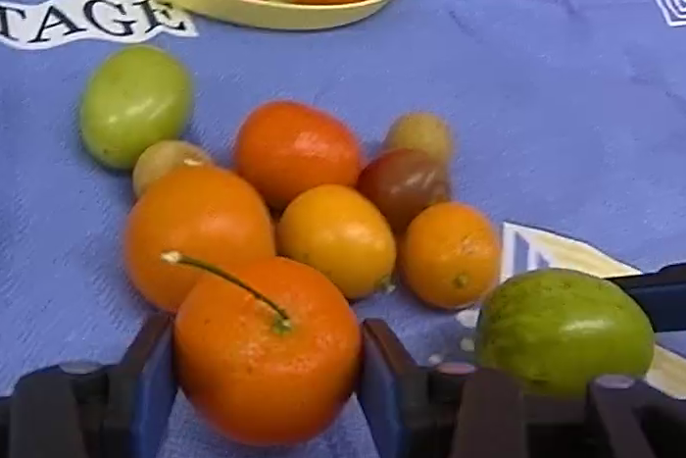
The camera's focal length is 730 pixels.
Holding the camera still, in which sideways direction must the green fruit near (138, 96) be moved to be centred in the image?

right

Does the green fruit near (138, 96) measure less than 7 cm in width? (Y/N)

Y

